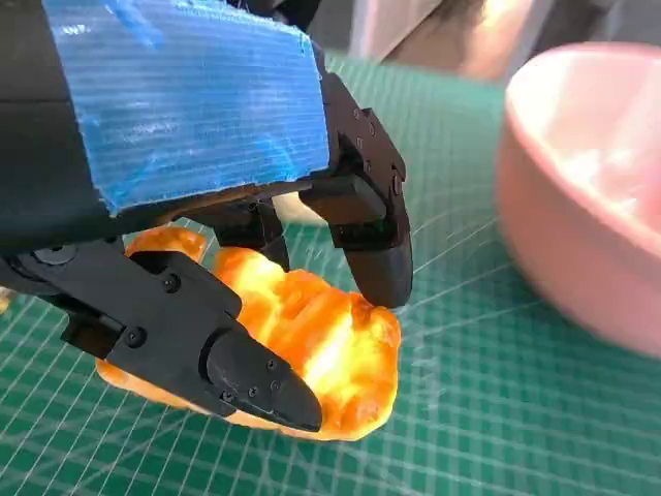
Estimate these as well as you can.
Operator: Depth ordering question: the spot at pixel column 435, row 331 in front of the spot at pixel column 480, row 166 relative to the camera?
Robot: yes
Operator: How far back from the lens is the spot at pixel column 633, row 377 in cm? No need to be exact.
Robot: 21 cm from the camera.
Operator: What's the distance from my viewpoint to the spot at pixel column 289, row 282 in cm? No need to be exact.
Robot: It's about 14 cm away.
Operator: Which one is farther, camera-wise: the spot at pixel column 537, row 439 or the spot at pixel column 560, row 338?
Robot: The spot at pixel column 560, row 338, I'd say.
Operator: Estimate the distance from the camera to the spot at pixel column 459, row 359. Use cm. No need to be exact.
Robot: 21 cm.
